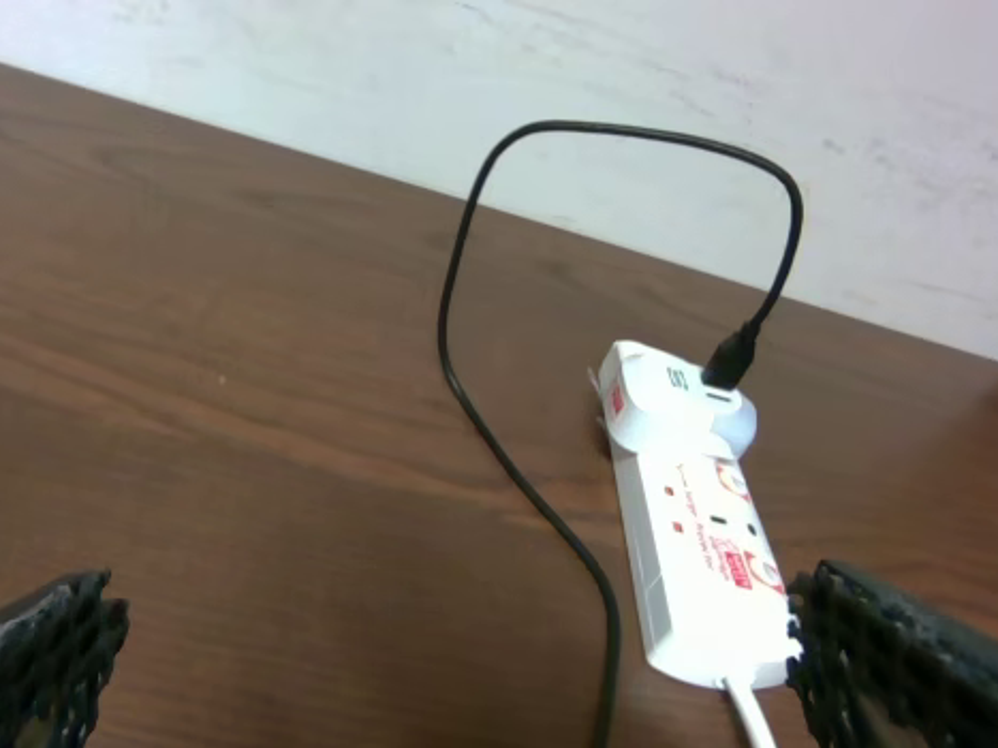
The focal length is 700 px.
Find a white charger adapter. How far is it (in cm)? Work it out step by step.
Position in the image: (680, 424)
Edges: (631, 567), (765, 541)
Apparent span = sqrt((765 - 631)**2 + (567 - 541)**2) = 136 px
True span ~ 5.9 cm
Distance from the camera = focal length * true span / apparent span = 700 * 5.9 / 136 = 30.4 cm
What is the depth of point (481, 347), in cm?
41.5
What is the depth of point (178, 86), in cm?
55.8
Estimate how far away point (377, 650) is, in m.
0.244
